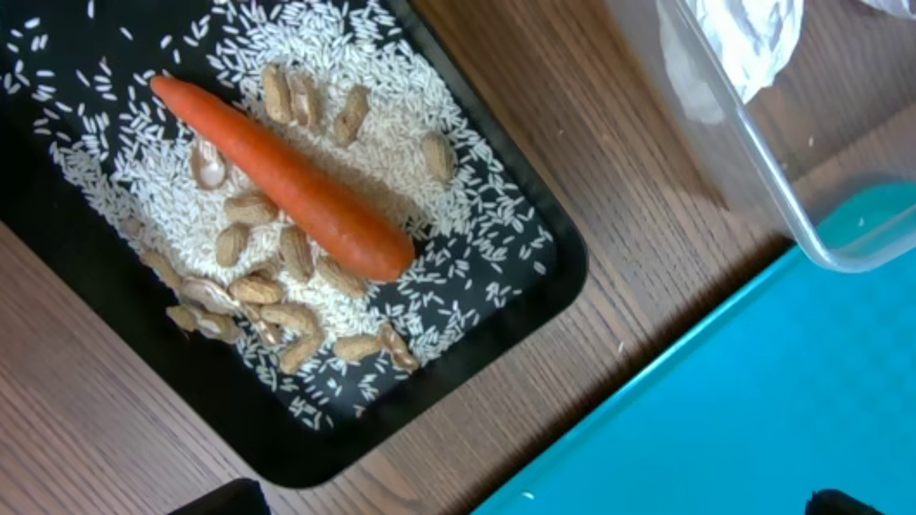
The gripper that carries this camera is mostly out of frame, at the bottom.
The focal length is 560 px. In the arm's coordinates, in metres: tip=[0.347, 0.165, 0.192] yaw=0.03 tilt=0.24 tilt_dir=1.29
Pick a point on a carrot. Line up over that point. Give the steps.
Carrot: pixel (349, 227)
Spot straight below the gripper: (507, 291)
Offset right in the image: about -0.070 m
Offset up in the image: about 0.034 m
Image right, in the arm's axes = (cos(yaw), sin(yaw)) = (cos(0.03), sin(0.03)) = (1.000, 0.030)
Image up, in the arm's axes = (-sin(yaw), cos(yaw)) = (-0.030, 1.000)
Move = offset right * image right + offset up * image up = -0.070 * (1.000, 0.030) + 0.034 * (-0.030, 1.000) = (-0.071, 0.032) m
Goal = tip + move = (0.347, 0.165) + (-0.071, 0.032) = (0.276, 0.197) m
Length of the move = sqrt((-0.071)^2 + 0.032^2) = 0.078 m
Lined up before the move (within 0.02 m)? 0.078 >= 0.02, so no
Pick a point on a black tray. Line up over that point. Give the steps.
Black tray: pixel (291, 455)
Spot straight below the gripper: (507, 291)
Offset right in the image: about -0.110 m
Offset up in the image: about -0.081 m
Image right, in the arm's axes = (cos(yaw), sin(yaw)) = (cos(0.03), sin(0.03)) = (1.000, 0.030)
Image up, in the arm's axes = (-sin(yaw), cos(yaw)) = (-0.030, 1.000)
Move = offset right * image right + offset up * image up = -0.110 * (1.000, 0.030) + (-0.081) * (-0.030, 1.000) = (-0.108, -0.084) m
Goal = tip + move = (0.347, 0.165) + (-0.108, -0.084) = (0.239, 0.081) m
Length of the move = sqrt((-0.108)^2 + (-0.084)^2) = 0.137 m
Lined up before the move (within 0.02 m)? 0.137 >= 0.02, so no
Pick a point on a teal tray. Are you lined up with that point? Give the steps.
Teal tray: pixel (884, 386)
Spot straight below the gripper: (507, 291)
Offset right in the image: about 0.208 m
Offset up in the image: about -0.054 m
Image right, in the arm's axes = (cos(yaw), sin(yaw)) = (cos(0.03), sin(0.03)) = (1.000, 0.030)
Image up, in the arm's axes = (-sin(yaw), cos(yaw)) = (-0.030, 1.000)
Move = offset right * image right + offset up * image up = 0.208 * (1.000, 0.030) + (-0.054) * (-0.030, 1.000) = (0.210, -0.048) m
Goal = tip + move = (0.347, 0.165) + (0.210, -0.048) = (0.557, 0.117) m
Length of the move = sqrt(0.210^2 + (-0.048)^2) = 0.215 m
Lined up (within 0.02 m)? 0.215 >= 0.02, so no
